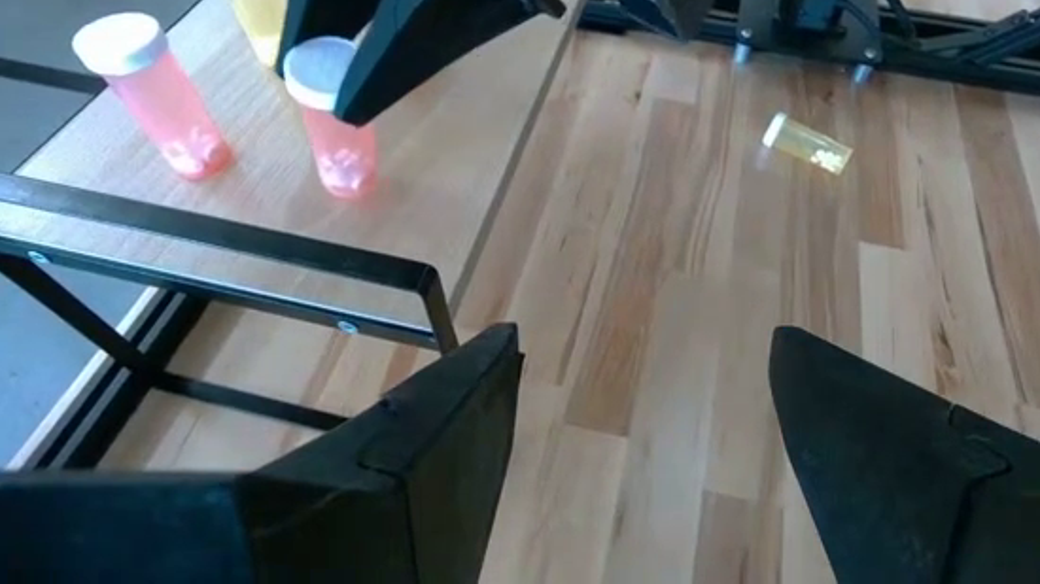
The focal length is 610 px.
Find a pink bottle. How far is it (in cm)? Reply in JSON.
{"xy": [120, 44], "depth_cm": 20.7}
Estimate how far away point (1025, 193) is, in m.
0.462
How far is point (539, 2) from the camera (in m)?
0.202
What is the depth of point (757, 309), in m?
0.394
